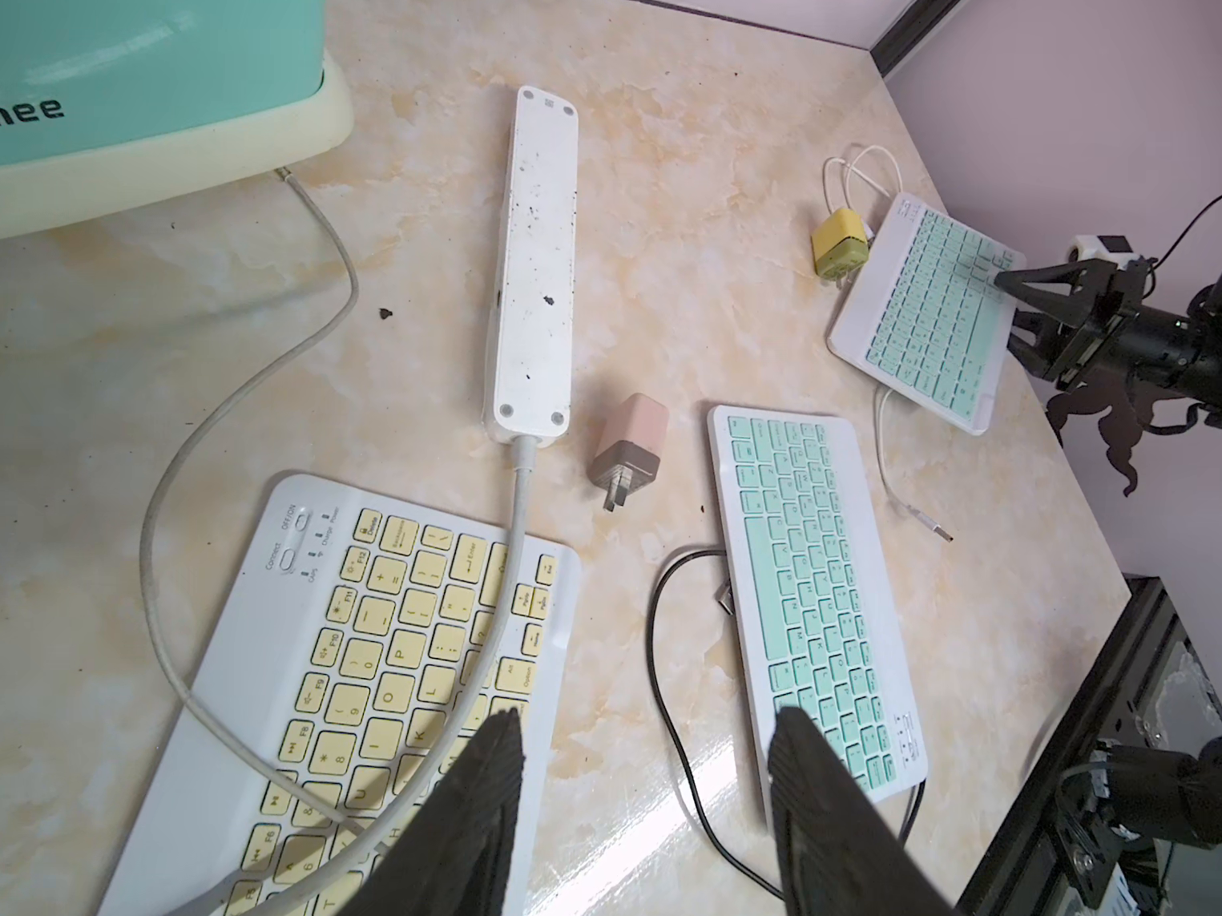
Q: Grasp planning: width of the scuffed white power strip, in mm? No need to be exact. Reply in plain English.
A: The real-world width of the scuffed white power strip is close to 44 millimeters.
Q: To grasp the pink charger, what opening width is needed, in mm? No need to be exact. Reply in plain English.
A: In reality, the pink charger is 35 millimeters wide.
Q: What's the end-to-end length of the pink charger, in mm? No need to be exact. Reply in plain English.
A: Judging from the image, the pink charger is about 63 millimeters long.
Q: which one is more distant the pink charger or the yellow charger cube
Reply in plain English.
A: Of the pink charger and the yellow charger cube, the more distant from the viewpoint is the yellow charger cube.
